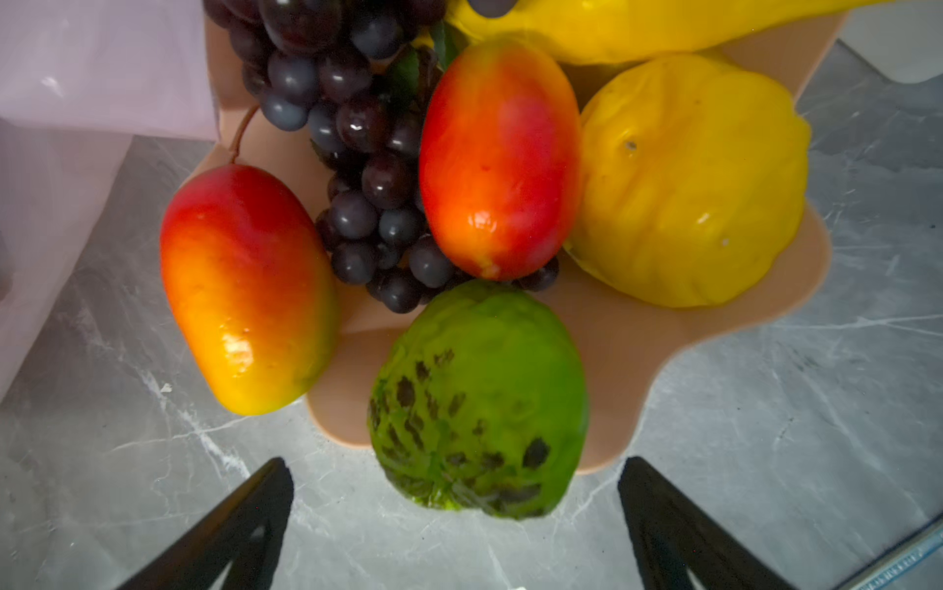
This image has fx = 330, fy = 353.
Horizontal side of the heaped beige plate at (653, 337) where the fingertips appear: left
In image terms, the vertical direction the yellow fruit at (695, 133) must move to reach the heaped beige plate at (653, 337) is down.
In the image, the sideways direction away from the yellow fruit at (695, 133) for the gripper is left.
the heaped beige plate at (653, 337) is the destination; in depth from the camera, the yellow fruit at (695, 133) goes farther
